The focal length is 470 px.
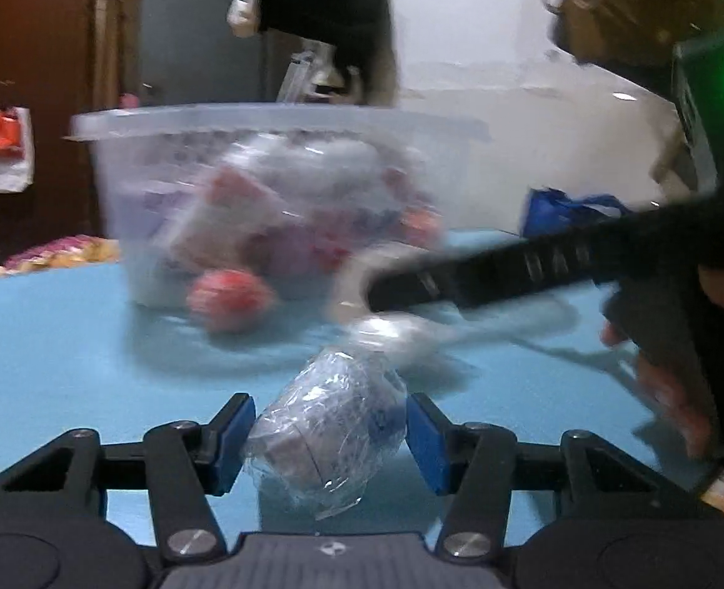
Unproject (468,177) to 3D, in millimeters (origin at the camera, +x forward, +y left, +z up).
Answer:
(1140, -273, 295)

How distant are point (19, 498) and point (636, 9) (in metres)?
0.693

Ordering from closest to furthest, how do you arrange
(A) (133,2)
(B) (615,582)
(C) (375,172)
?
(B) (615,582)
(C) (375,172)
(A) (133,2)

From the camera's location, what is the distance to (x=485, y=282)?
146mm

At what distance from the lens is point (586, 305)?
334mm

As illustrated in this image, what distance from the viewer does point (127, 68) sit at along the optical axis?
2.243m

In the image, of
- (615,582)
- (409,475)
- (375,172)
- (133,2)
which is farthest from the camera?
(133,2)

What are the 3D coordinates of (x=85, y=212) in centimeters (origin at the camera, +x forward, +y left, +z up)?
(207.6, 141.1, 42.8)

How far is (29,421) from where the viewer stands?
170mm

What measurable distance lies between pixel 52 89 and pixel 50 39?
269mm

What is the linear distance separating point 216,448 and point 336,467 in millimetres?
36

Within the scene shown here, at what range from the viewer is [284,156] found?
27.2 cm

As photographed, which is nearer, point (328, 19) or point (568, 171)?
point (568, 171)

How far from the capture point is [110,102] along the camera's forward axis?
2225 mm

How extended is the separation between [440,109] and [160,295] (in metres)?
1.094

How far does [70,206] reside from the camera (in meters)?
2.020

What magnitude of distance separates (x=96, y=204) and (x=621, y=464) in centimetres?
263.5

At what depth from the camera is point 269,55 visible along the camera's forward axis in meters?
2.550

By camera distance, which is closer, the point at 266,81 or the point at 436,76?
the point at 436,76

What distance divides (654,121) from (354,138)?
0.667 meters

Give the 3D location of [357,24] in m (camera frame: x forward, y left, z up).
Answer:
(1.286, 0.000, 0.843)

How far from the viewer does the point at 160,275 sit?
280 millimetres
